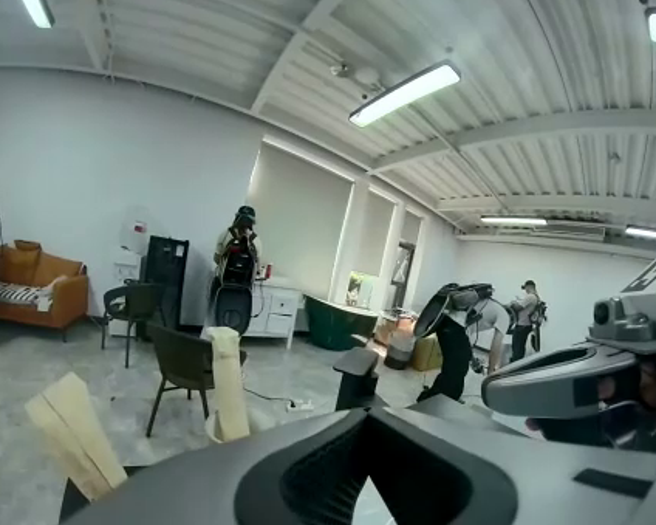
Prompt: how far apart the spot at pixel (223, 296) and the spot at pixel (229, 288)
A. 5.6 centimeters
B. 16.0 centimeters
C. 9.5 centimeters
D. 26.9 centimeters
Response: C.

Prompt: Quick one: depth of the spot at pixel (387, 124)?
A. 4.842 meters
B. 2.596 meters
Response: B.

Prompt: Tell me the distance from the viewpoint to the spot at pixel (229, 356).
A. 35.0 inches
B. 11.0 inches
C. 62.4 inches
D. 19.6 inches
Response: B.

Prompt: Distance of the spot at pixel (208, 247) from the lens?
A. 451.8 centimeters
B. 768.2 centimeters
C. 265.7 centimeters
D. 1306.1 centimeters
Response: C.

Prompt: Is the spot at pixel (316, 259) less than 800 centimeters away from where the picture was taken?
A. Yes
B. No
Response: A.

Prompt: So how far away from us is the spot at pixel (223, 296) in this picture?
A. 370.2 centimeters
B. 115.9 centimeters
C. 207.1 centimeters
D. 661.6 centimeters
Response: C.

